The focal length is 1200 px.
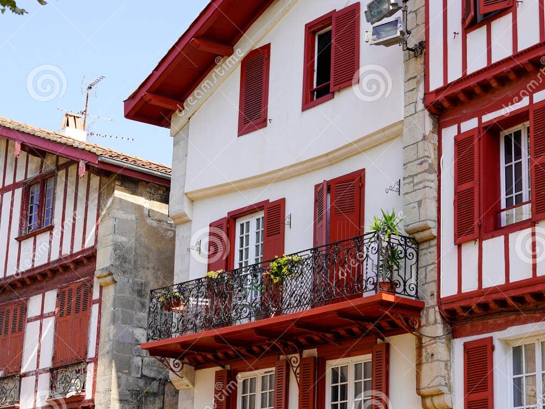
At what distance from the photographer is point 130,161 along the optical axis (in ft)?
76.4

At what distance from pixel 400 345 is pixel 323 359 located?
1.75 meters

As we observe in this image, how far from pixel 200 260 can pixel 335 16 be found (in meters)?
4.80

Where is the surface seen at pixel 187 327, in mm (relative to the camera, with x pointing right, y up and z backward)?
(-1379, -1998, -19512)

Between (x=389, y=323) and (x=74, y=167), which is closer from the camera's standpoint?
(x=389, y=323)

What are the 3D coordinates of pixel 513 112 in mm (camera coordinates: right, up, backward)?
(3123, 1199, -15492)

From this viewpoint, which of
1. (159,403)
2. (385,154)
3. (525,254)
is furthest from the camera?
(159,403)

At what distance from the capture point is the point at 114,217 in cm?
2276

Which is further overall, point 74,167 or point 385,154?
point 74,167

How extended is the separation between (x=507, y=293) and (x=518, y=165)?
1.83m

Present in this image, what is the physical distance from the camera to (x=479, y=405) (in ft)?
49.3

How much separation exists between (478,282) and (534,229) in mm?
1090

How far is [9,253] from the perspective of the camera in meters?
25.7

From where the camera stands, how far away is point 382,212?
1624cm

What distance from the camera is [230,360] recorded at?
766 inches

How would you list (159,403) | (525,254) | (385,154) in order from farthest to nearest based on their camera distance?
1. (159,403)
2. (385,154)
3. (525,254)

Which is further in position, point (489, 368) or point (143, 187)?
point (143, 187)

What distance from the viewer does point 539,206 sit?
14728 mm

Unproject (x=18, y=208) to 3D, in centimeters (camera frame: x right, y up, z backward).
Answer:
(-545, -9, -2585)

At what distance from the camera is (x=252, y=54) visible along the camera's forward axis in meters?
20.8

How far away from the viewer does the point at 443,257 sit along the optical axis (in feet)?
52.6

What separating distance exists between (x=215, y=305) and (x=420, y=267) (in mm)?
4117

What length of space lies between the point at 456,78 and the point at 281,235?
4275 millimetres
